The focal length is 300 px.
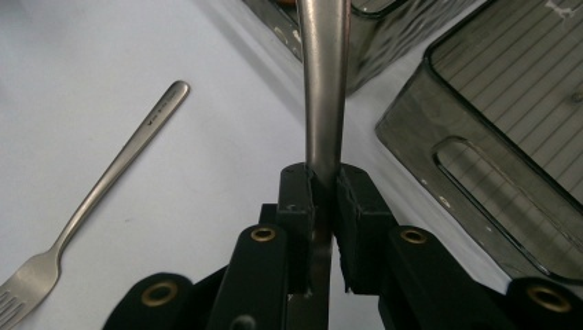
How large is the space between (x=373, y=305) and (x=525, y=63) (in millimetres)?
199

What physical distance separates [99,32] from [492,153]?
0.260 meters

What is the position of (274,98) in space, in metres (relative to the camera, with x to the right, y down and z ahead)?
(-0.011, -0.045, 0.202)

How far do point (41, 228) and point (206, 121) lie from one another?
0.382 feet

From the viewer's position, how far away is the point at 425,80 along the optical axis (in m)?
0.127

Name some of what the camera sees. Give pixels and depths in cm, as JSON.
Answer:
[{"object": "fork", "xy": [92, 201], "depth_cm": 18.1}]

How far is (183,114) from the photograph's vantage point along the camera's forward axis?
19.8cm

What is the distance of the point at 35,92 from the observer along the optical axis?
20.3cm

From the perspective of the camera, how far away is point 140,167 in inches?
7.42

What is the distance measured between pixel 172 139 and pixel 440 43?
15.9cm

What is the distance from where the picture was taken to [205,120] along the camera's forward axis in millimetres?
197

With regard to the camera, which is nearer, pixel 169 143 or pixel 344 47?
pixel 344 47

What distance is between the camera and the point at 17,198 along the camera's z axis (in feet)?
0.598

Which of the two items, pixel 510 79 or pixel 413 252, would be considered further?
pixel 510 79

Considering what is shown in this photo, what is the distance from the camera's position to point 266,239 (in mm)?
65

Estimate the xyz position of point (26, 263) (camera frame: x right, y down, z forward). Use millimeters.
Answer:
(-151, 56, 170)

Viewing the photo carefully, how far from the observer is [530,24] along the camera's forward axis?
0.221 m
